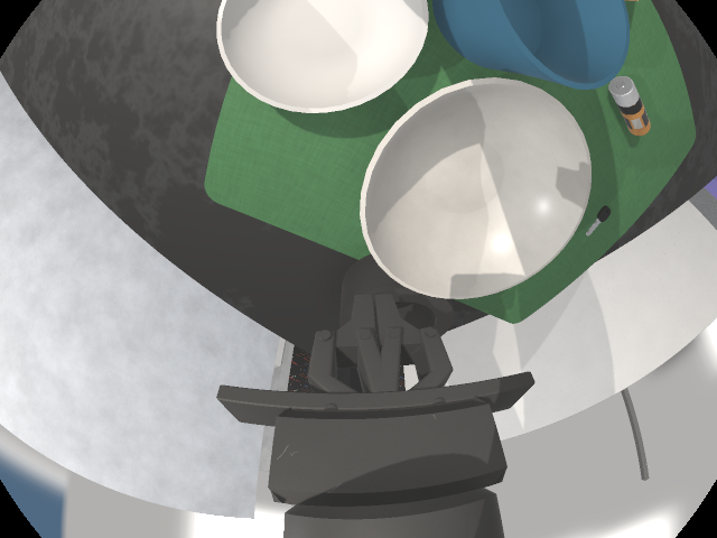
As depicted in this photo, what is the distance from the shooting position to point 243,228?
22.2cm

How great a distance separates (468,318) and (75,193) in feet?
2.377

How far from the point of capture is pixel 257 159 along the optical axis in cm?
17.3

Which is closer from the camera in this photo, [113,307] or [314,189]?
[314,189]

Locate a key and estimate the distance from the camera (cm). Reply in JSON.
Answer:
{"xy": [601, 218], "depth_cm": 19.0}

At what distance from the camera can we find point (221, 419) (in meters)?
0.384

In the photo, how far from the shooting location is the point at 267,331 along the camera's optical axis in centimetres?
58.9

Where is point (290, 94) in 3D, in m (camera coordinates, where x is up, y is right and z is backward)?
(0.103, -0.040, -0.125)

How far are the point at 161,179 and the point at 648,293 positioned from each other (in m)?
0.886

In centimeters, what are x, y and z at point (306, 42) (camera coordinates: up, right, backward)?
(13.7, -3.2, -11.2)

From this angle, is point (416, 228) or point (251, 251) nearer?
point (416, 228)

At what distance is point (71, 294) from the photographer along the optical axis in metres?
0.229

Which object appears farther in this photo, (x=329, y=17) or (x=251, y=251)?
(x=251, y=251)

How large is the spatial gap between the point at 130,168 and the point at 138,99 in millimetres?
72

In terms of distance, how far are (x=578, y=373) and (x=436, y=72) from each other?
0.601 metres

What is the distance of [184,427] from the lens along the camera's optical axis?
12.45 inches

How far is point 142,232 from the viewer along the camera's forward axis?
22.1 cm

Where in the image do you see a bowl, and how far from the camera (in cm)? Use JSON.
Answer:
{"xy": [475, 188], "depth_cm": 18.4}

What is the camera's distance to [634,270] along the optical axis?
1.238ft
